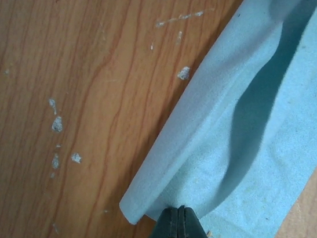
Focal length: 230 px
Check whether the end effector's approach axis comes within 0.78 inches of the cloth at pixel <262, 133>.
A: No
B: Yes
A: No

